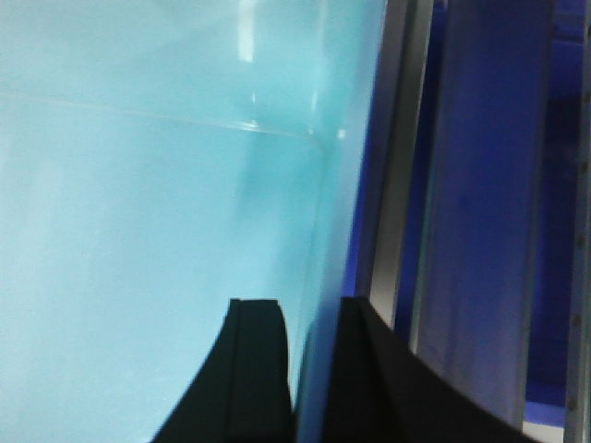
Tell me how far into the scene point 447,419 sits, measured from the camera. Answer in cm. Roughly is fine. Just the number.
7
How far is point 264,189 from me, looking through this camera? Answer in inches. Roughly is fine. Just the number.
8
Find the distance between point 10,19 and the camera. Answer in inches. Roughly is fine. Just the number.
6
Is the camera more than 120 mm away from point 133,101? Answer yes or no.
yes
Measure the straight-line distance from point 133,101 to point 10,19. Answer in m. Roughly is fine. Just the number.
0.06
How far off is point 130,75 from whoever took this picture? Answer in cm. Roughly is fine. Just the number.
19
